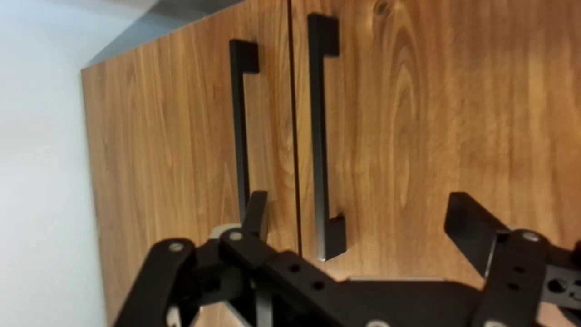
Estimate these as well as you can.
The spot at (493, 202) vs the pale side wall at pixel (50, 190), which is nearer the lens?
The spot at (493, 202)
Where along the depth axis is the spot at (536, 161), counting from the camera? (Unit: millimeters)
About 218 millimetres
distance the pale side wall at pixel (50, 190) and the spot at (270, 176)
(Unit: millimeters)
About 582 millimetres
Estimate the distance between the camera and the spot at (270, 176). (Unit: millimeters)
About 374 millimetres
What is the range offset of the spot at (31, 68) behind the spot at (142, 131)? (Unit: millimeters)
About 102 millimetres
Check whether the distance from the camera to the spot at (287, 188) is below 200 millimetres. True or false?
False
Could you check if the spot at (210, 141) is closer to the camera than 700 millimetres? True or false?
True
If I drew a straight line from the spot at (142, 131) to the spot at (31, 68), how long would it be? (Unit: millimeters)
About 318 millimetres
